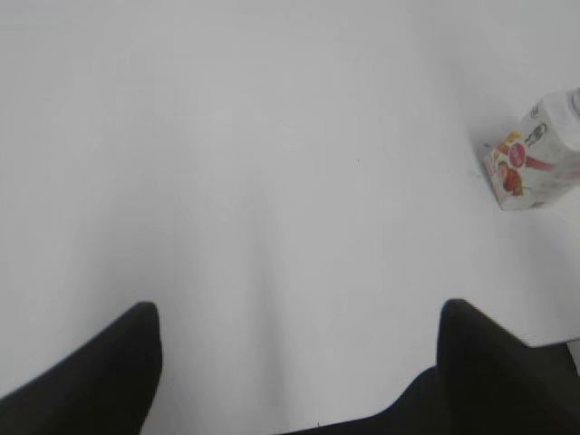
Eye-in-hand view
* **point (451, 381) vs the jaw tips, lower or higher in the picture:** lower
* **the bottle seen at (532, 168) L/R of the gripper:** right
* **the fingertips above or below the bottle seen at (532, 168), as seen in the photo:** below
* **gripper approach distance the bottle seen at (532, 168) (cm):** 22
